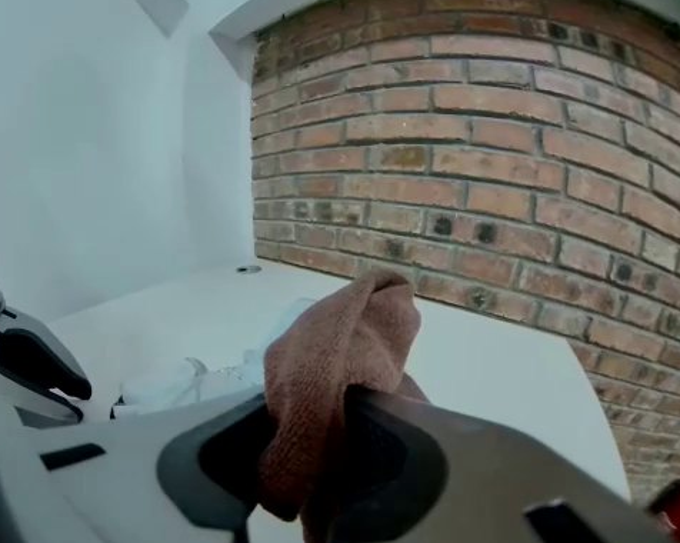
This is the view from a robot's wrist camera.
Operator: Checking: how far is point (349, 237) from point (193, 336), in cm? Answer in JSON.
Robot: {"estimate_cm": 36.3}
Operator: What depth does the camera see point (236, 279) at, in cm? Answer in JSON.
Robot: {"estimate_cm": 46.4}
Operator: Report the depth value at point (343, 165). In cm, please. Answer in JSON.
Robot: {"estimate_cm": 44.9}
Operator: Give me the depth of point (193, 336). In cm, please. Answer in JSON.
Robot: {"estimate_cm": 25.6}
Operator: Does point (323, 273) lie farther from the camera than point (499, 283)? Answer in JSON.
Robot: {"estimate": true}
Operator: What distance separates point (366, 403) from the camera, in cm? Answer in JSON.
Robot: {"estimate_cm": 7.6}
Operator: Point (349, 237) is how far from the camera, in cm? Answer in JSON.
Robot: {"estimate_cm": 48.6}
